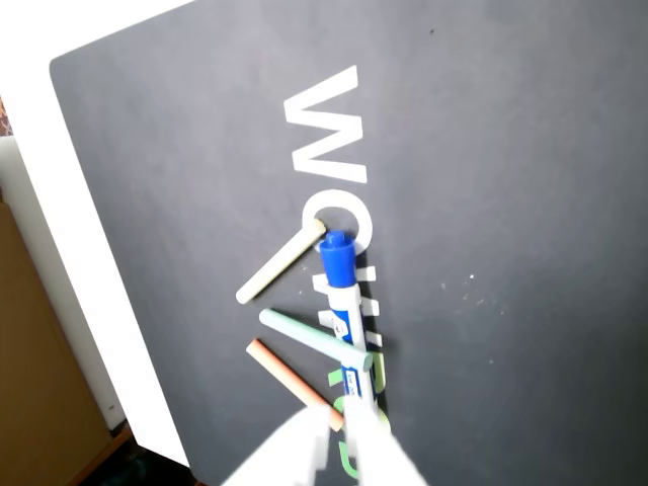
Input: How wide should I open the fingers to get around the dark blue cap (m)? Digits only.
Output: 0.016
Input: Find the depth of the dark blue cap. [m] Digits only.
Output: 0.170
Input: Check the length of the dark blue cap. [m] Digits only.
Output: 0.029
